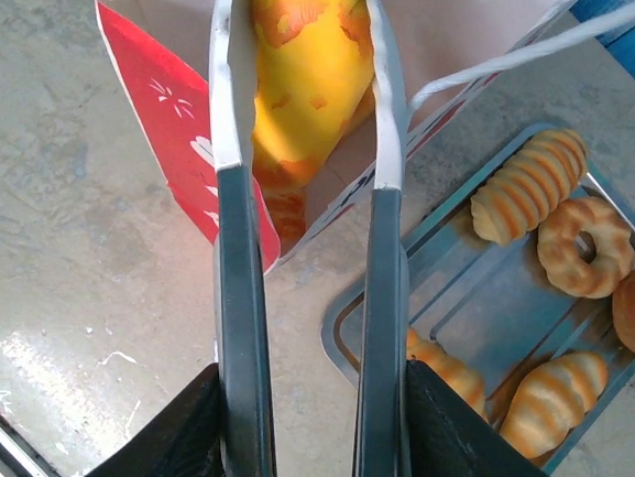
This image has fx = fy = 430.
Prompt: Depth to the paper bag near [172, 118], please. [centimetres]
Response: 19.0 centimetres.

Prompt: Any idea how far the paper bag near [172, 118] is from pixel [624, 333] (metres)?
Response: 0.463 metres.

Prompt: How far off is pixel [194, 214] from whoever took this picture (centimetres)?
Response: 36.8 centimetres.

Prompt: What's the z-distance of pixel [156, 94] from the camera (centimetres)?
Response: 17.4 centimetres.

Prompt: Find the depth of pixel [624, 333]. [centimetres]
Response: 42.9 centimetres.

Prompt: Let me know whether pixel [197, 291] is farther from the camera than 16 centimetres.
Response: Yes.

